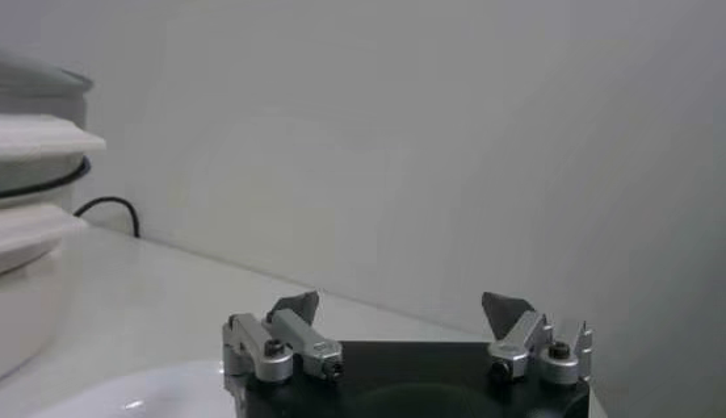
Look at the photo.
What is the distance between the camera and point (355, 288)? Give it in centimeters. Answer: Close to 57.6 cm.
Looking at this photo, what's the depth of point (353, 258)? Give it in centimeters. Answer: Its depth is about 56.9 cm.
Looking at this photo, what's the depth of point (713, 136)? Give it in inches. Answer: Somewhere near 17.6 in.
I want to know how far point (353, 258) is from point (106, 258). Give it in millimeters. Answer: roughly 309 mm
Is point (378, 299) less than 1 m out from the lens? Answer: yep
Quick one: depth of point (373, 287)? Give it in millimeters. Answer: That's 571 mm.
